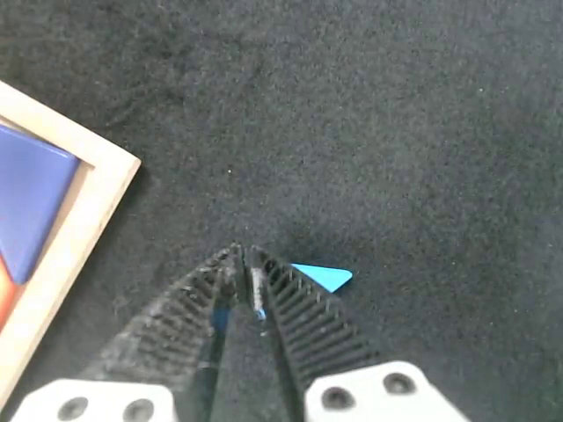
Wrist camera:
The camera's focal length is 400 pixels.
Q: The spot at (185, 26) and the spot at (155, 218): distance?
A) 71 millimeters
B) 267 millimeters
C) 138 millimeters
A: A) 71 millimeters
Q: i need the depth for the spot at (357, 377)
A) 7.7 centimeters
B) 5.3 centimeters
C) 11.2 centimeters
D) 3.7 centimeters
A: A) 7.7 centimeters
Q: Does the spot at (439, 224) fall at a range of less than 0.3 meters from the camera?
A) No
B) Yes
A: B) Yes
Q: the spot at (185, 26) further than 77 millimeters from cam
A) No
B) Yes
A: B) Yes
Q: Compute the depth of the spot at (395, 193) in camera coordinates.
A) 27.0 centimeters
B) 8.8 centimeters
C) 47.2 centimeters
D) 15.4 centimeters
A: D) 15.4 centimeters
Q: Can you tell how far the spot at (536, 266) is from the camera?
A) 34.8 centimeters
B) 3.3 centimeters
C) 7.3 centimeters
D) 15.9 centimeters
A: D) 15.9 centimeters
